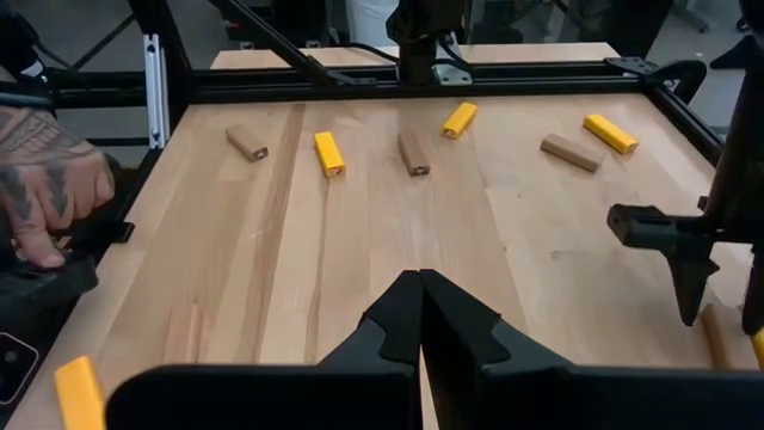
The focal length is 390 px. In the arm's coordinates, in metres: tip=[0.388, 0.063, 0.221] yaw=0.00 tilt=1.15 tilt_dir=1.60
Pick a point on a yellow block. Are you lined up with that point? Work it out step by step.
Yellow block: pixel (78, 387)
Going straight down, the gripper lands: below the image
Error right in the image ≈ -0.258 m
Error up in the image ≈ 0.051 m
Image right, in the arm's axes = (cos(yaw), sin(yaw)) = (cos(0.00), sin(0.00)) = (1.000, 0.000)
Image up, in the arm's axes = (-sin(yaw), cos(yaw)) = (0.000, 1.000)
Move = error right · image right + error up · image up = -0.258 · (1.000, 0.000) + 0.051 · (0.000, 1.000) = (-0.258, 0.051) m
Target = tip + move = (0.388, 0.063) + (-0.258, 0.051) = (0.130, 0.114) m
Length of the move = √((-0.258)² + 0.051²) = 0.263 m
Lined up (within 0.02 m)? 0.263 ≥ 0.02, so no
